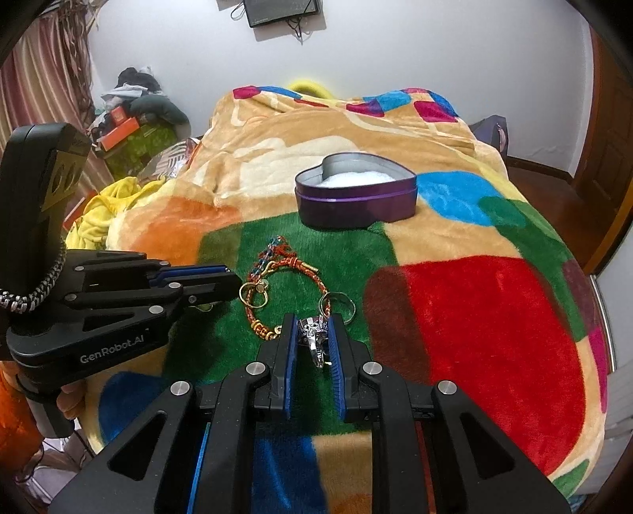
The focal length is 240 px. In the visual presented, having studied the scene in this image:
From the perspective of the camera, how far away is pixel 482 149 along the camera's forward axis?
380 mm

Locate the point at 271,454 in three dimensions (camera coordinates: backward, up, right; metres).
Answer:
(-0.084, -0.087, -0.016)

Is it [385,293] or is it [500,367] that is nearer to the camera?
[500,367]

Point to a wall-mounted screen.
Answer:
(283, 11)

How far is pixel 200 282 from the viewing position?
13.8cm

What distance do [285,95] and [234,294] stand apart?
2.349ft

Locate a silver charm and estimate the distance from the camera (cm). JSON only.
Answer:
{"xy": [314, 336], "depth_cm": 11.7}

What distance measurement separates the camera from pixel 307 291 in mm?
154

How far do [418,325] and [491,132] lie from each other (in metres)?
1.415

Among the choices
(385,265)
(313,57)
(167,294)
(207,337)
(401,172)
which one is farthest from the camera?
(313,57)

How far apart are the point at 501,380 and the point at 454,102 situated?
157.4 centimetres

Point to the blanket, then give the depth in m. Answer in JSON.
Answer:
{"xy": [356, 245], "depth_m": 0.175}

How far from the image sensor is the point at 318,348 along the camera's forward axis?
0.115 metres

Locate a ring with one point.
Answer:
[338,304]

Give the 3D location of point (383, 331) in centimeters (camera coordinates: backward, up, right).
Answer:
(-12.6, -3.9, 4.1)

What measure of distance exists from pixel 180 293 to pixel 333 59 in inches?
58.17

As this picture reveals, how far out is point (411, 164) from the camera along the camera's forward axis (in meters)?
0.254

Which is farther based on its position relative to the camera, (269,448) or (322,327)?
(322,327)

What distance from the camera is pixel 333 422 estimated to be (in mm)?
94

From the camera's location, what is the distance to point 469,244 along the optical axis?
0.490 ft

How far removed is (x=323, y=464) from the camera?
0.262ft
